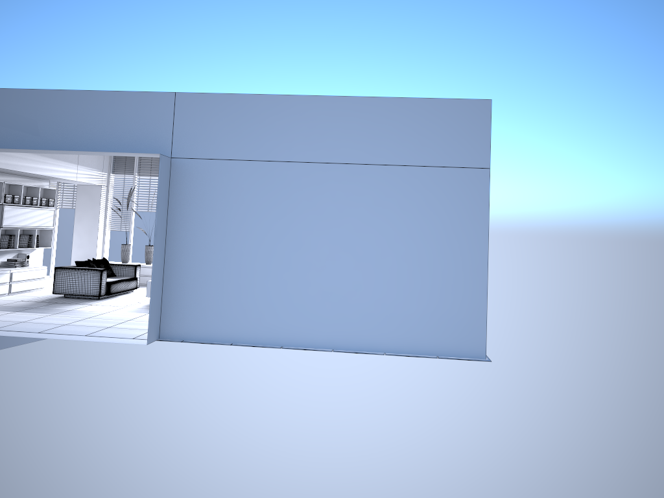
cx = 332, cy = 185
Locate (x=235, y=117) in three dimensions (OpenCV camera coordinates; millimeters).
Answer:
(-1204, -842, 7100)

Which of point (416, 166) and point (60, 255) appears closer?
point (416, 166)

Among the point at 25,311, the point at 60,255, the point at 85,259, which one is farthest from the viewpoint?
the point at 60,255

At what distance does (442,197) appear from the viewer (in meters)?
6.80

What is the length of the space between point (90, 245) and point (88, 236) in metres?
0.22

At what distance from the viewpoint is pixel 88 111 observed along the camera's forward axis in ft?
23.9

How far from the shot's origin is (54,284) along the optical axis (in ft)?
33.2

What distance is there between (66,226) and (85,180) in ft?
29.1

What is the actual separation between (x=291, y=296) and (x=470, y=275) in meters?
2.13

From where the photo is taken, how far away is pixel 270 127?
7052 millimetres

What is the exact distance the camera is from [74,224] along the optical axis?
525 inches

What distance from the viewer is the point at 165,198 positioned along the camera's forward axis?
700cm

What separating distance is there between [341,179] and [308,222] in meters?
0.66

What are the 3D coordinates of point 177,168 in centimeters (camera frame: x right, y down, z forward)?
(-192, -21, 711)

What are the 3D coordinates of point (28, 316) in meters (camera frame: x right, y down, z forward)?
(-4.30, 1.86, 8.11)

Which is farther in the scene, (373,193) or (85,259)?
(85,259)

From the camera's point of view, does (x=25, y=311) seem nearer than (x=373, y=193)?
No

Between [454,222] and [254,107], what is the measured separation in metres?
2.81

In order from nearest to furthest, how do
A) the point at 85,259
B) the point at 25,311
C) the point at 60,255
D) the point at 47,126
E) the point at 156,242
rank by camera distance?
1. the point at 156,242
2. the point at 47,126
3. the point at 25,311
4. the point at 85,259
5. the point at 60,255

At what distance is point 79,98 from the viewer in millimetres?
7297

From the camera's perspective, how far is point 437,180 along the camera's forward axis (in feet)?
22.4

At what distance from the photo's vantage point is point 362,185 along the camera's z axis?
689 cm

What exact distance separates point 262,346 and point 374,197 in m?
2.22
